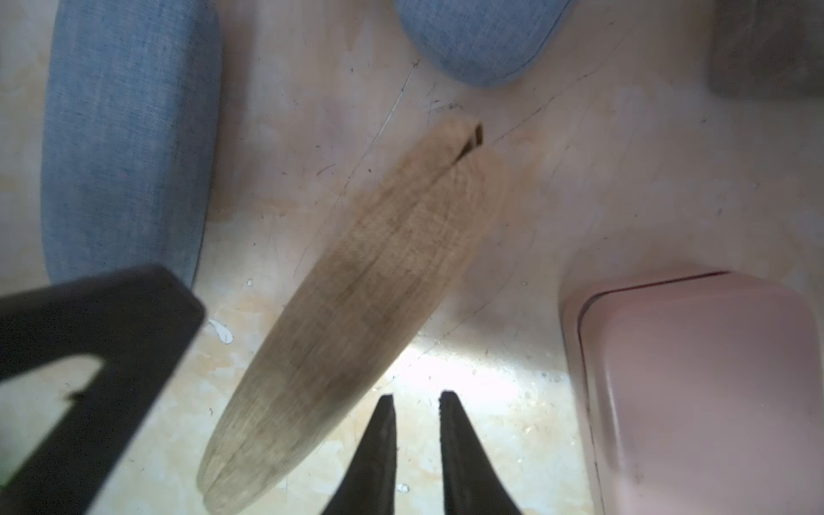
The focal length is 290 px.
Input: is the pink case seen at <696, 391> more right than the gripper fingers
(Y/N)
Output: Y
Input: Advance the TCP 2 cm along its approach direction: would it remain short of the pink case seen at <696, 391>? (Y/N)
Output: N
